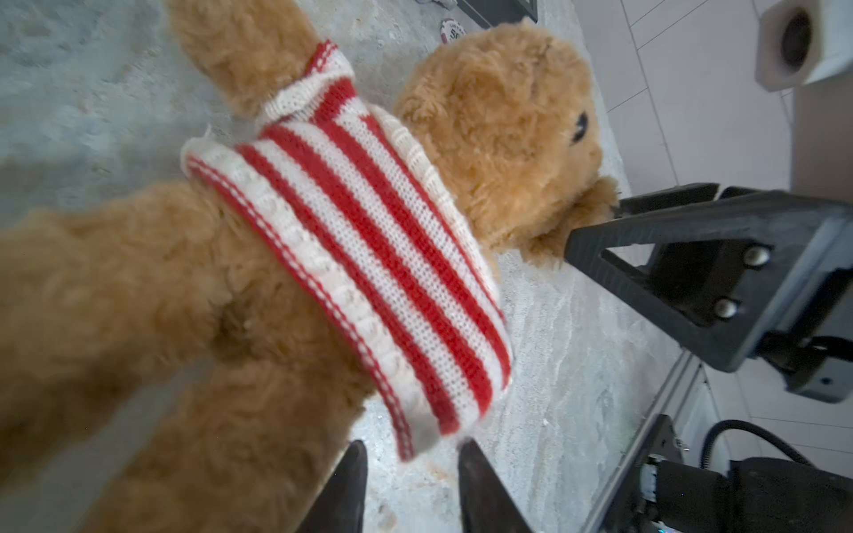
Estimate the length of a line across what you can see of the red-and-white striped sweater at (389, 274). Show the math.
Physical size ≈ 14.4 cm
Opposite edges: (264, 107), (489, 406)
Size in pixels = √((489 - 264)² + (406 - 107)²) = 374 px
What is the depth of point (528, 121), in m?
0.13
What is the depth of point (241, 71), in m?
0.12
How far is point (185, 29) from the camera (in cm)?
11.2
